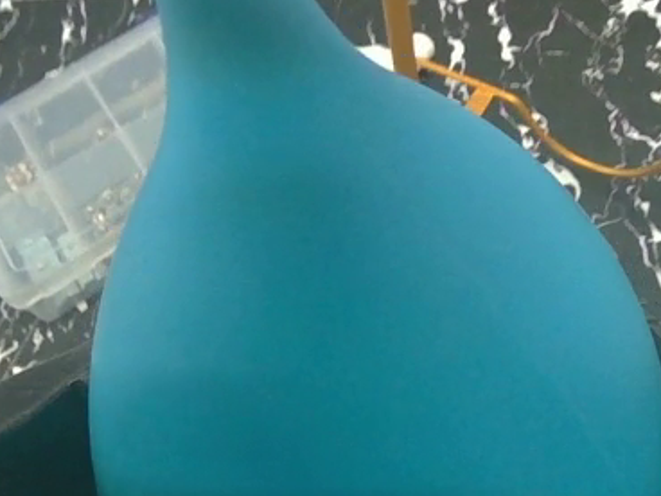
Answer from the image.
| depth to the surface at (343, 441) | 3 inches |
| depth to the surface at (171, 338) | 3 inches |
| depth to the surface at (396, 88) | 3 inches |
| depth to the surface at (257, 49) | 3 inches |
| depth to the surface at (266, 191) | 3 inches |
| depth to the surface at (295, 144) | 3 inches |
